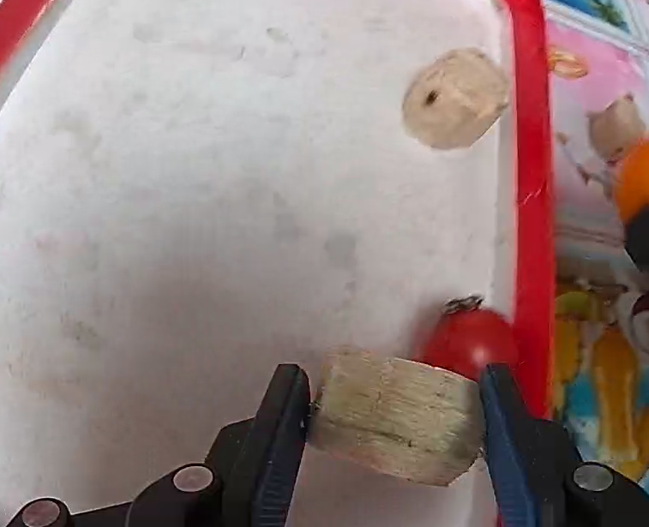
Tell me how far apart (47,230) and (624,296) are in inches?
9.07

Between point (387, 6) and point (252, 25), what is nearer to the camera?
point (252, 25)

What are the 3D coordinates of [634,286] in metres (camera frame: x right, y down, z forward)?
(0.142, 0.012, 0.212)

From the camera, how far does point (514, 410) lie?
96mm

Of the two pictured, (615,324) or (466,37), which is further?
(466,37)

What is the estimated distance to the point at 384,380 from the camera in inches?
4.33

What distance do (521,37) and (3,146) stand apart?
0.231 metres

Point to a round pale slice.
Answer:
(457, 99)

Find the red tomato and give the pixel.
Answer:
[470,344]

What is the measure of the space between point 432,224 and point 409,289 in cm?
2.9

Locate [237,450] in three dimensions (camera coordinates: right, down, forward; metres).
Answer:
(-0.016, 0.033, 0.090)

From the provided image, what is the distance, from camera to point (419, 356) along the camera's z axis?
0.172 meters

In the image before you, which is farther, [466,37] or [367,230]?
[466,37]

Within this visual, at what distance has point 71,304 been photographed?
145 mm

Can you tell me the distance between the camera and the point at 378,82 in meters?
0.206

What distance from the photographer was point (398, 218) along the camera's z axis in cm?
18.8

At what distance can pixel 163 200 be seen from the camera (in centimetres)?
16.5

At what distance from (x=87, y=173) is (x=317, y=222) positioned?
79 millimetres

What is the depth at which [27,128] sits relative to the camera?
15.7 centimetres
